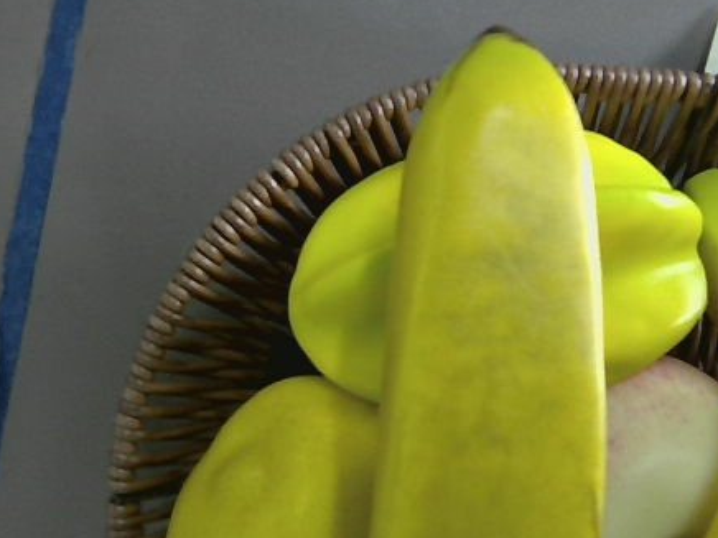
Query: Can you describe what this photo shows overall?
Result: A brown woven basket holding several pieces of yellow, green and pale pinkish fruit sits on a grey surface. A banana lies across the front, covering part of a ridged yellow-green fruit. A strip of blue tape runs along the surface to the left.
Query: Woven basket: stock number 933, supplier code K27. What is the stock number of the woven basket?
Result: 933
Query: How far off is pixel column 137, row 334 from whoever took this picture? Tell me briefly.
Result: It's 0.234 m away.
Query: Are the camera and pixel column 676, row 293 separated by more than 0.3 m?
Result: no
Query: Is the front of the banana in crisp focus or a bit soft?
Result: A bit soft
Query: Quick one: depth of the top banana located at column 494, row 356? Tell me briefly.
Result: 0.126 m, roughly.
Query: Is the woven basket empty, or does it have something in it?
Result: The basket has several pieces of fruit in it.
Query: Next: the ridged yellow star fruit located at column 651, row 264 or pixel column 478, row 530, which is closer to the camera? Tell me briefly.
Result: Pixel column 478, row 530 is nearer.
